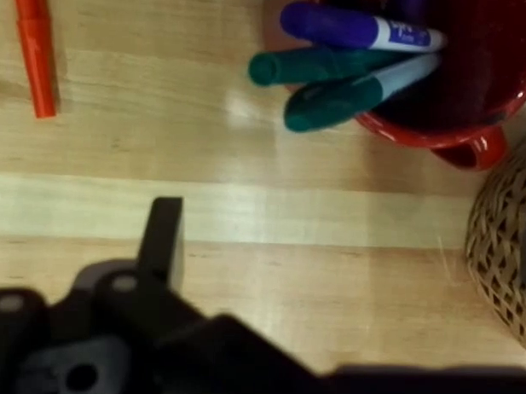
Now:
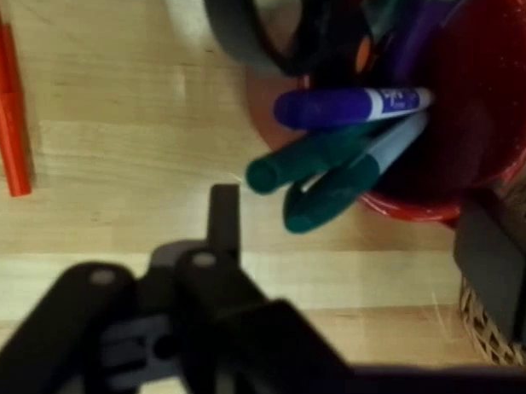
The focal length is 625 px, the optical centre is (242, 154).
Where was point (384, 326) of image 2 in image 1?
[389, 265]
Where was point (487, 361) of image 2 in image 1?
[490, 307]
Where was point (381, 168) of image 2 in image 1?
[385, 93]
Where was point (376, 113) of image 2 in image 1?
[382, 40]
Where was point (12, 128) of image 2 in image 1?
[39, 52]
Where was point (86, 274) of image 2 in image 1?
on the gripper
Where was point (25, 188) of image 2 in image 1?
[49, 112]
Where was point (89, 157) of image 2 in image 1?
[110, 85]
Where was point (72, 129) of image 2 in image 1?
[96, 58]
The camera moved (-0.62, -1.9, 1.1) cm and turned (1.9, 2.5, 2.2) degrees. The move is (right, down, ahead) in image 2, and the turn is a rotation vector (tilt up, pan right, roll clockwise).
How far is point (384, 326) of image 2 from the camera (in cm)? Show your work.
Match in image 1: (389, 265)
Lens distortion: small
Corrected for the turn = (389, 265) rotated by (-1.9, -2.5, -2.2) degrees = (366, 280)
Disparity in y = 280 - 326 = -46 px
Pixels from centre = 280 - 154 = 126 px
Depth = (focal length * move down - pixels from centre * move ahead) / disparity = (625 * (-1.9) - 126 * 1.1) / (-46) = (-1187.5 - 138.6) / (-46) = -1326.1 / (-46) = 28.8 cm
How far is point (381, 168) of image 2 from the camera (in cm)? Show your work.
Match in image 1: (385, 93)
Lens distortion: small
Corrected for the turn = (385, 93) rotated by (-1.9, -2.5, -2.2) degrees = (354, 109)
Disparity in y = 109 - 168 = -59 px
Pixels from centre = 109 - 154 = -45 px
Depth = (focal length * move down - pixels from centre * move ahead) / disparity = (625 * (-1.9) - (-45) * 1.1) / (-59) = (-1187.5 - (-49.5)) / (-59) = -1138 / (-59) = 19.3 cm
